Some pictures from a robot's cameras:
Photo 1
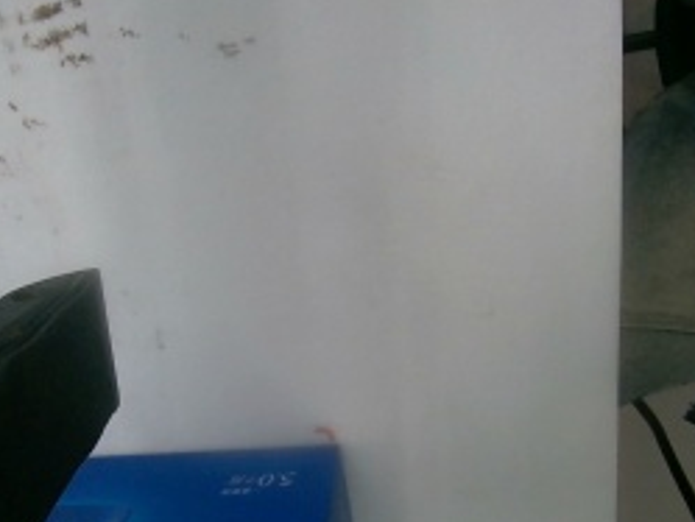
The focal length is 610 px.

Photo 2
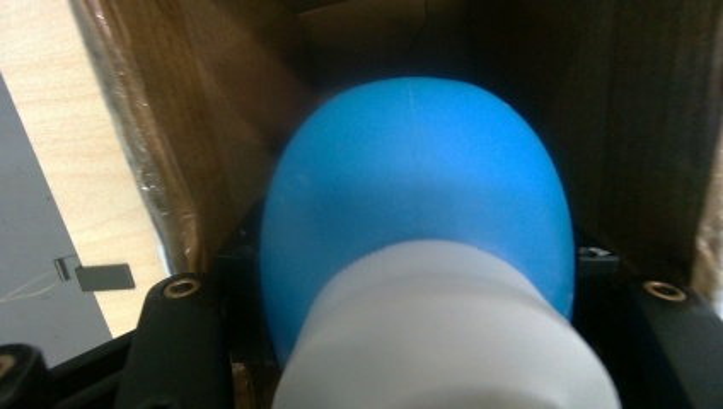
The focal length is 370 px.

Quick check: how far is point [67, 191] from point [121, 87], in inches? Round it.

11 inches

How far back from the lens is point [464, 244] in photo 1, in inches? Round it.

11 inches

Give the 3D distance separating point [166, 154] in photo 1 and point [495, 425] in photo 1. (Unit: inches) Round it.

8 inches

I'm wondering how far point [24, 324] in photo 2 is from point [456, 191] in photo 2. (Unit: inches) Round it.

60 inches

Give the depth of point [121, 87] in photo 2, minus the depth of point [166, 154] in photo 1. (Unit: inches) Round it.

-8 inches

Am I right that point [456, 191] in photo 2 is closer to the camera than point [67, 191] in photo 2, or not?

Yes

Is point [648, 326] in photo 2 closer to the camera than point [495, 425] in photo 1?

Yes

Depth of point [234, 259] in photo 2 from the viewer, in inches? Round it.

3 inches

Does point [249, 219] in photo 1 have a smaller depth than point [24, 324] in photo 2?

Yes

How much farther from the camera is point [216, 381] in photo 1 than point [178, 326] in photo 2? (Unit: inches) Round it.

9 inches

